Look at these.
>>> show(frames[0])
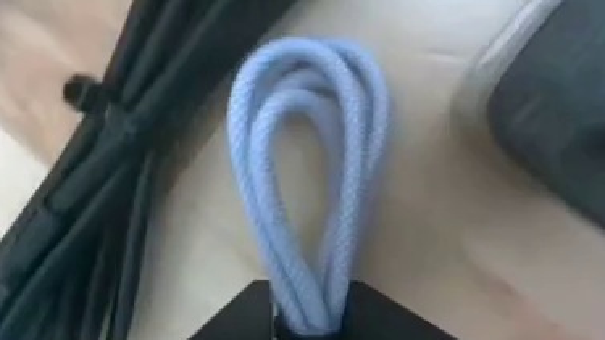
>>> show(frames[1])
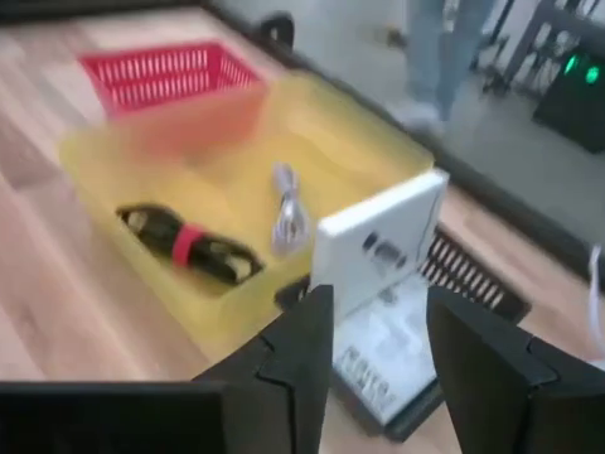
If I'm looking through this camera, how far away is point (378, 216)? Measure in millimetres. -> 253 millimeters
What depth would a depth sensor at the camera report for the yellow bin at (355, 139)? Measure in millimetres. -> 431 millimeters
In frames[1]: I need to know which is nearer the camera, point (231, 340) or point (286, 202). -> point (231, 340)
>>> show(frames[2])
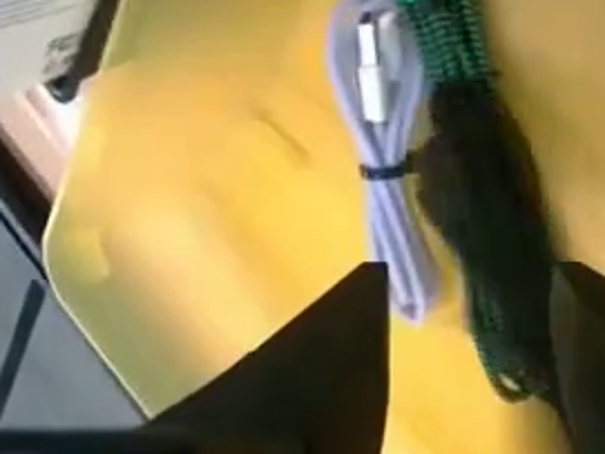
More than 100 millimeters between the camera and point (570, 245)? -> yes
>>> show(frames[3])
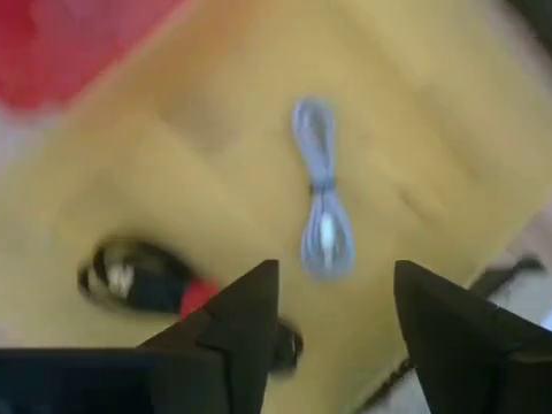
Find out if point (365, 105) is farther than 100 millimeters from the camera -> yes
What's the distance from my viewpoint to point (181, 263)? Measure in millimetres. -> 219 millimeters
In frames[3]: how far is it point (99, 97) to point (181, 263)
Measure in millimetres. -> 109 millimeters
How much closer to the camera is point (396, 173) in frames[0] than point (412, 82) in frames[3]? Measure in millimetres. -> 133 millimeters
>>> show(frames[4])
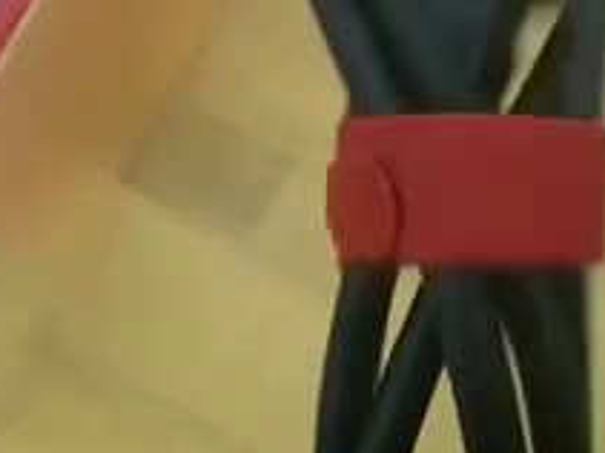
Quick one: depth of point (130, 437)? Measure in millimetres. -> 263 millimeters
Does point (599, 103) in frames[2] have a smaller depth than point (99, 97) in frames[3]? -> yes
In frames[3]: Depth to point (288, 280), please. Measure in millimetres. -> 240 millimeters
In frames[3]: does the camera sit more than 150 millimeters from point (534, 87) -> yes
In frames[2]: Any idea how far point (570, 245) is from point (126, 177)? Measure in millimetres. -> 151 millimeters
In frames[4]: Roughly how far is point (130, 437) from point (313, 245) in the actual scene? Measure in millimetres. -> 74 millimeters
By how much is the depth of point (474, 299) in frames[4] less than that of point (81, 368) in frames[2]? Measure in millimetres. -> 2348 millimeters
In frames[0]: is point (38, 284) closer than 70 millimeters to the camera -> no
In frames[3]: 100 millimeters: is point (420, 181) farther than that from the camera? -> yes
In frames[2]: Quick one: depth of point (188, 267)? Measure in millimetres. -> 288 millimeters
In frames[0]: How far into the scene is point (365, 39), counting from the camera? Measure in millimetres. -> 104 millimeters
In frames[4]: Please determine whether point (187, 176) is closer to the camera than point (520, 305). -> no
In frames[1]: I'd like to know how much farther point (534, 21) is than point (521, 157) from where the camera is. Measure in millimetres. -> 340 millimeters
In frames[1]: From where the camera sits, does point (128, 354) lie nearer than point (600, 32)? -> yes
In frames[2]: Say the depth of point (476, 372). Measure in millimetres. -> 239 millimeters
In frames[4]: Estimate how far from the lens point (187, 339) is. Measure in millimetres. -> 262 millimeters
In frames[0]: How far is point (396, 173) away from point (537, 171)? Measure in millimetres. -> 40 millimeters
